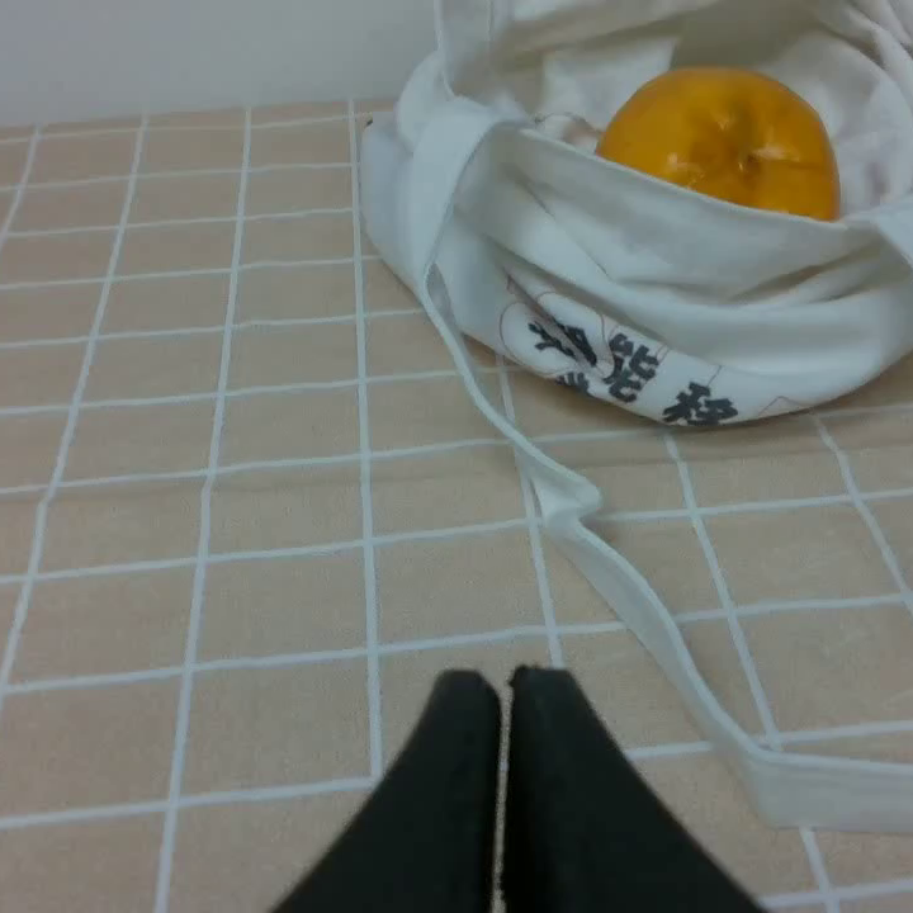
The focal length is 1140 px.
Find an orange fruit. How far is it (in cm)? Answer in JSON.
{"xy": [724, 141], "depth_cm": 35.0}
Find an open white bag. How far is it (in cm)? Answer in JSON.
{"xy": [677, 291], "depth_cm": 33.2}
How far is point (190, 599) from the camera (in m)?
0.310
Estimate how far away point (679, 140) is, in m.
0.349
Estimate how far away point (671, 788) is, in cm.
26.2
